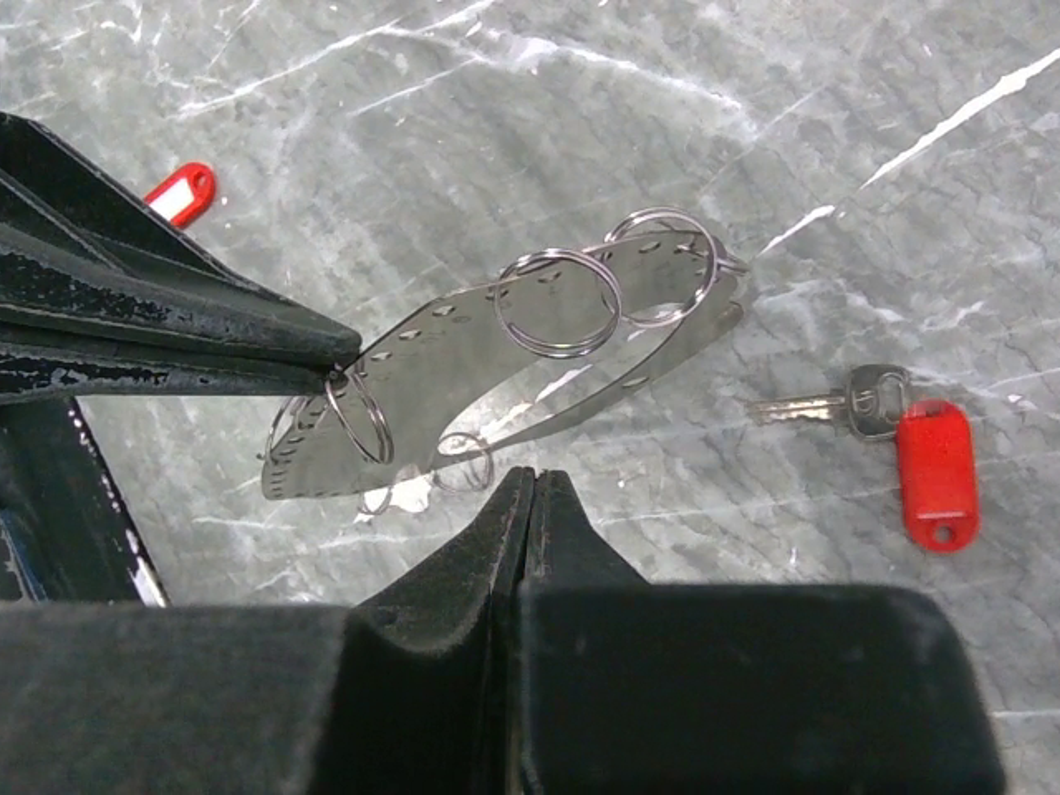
(1) How long is the red-tagged key at x=933, y=439, as best you can tell? Reply in plain English.
Solution: close to 49 mm
(2) Find the depth of the thin metal key at x=863, y=406. Reply in plain English.
Solution: Roughly 238 mm from the viewpoint.
(3) Tell me how far into the scene the red tag at x=181, y=197 sits, measured from the camera. Reply in plain English.
Solution: Its depth is about 313 mm.
